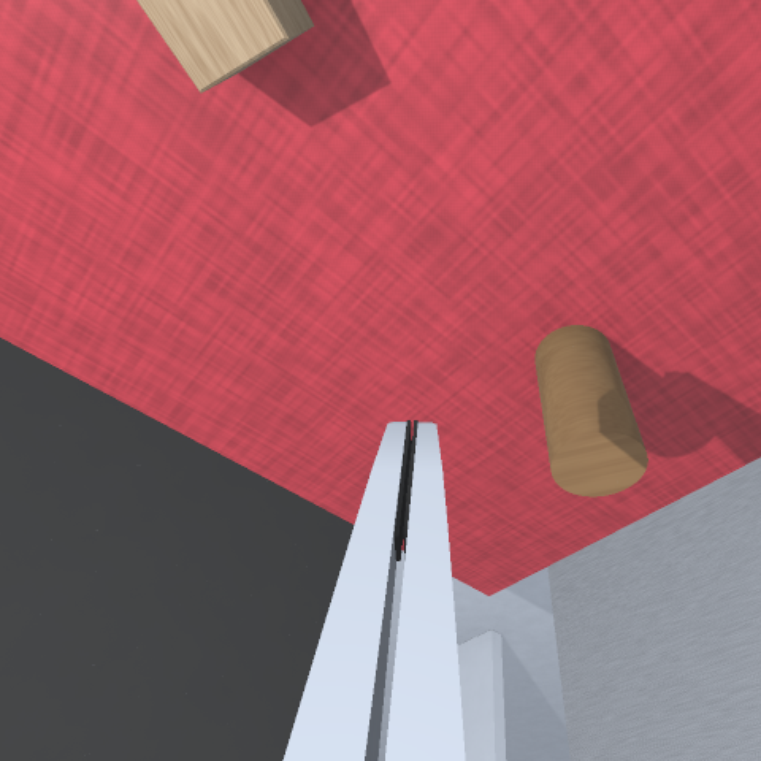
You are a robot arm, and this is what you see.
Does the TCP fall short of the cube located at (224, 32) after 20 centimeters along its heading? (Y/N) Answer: N
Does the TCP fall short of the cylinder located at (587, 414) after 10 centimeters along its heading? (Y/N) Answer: N
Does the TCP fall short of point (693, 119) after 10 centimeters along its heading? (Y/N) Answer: Y
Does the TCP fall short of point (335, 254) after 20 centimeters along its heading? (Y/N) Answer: N
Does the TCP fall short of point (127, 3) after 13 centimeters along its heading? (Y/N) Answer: Y
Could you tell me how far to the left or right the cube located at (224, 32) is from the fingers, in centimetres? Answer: left 7.2 centimeters
